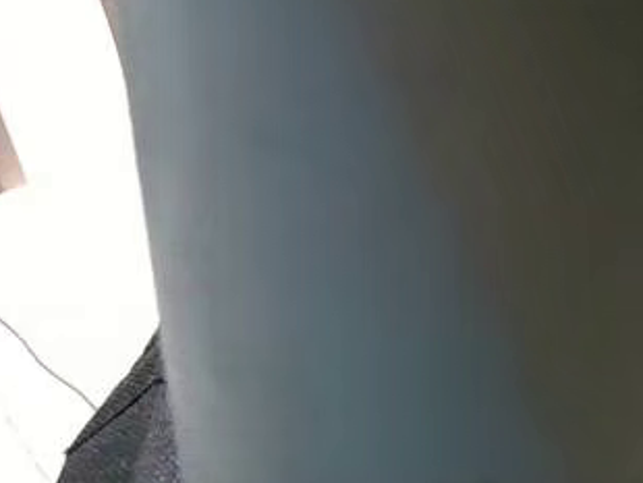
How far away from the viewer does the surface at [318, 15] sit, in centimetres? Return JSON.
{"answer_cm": 4.8}
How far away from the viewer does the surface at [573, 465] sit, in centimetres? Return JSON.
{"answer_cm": 5.6}
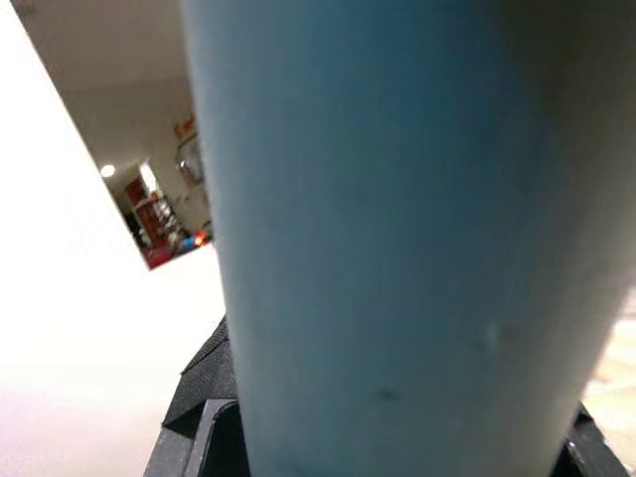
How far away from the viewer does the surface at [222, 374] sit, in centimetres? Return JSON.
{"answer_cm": 7.1}
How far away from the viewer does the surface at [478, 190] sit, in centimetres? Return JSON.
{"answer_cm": 4.6}
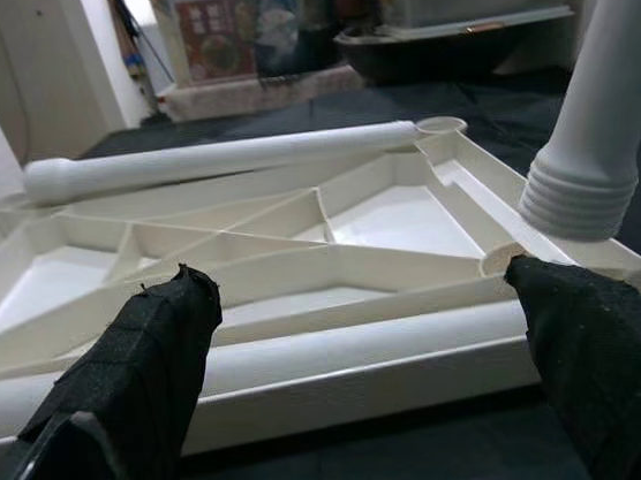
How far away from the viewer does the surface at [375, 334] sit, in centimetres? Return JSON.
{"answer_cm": 21.2}
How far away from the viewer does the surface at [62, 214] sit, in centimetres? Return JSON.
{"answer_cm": 42.4}
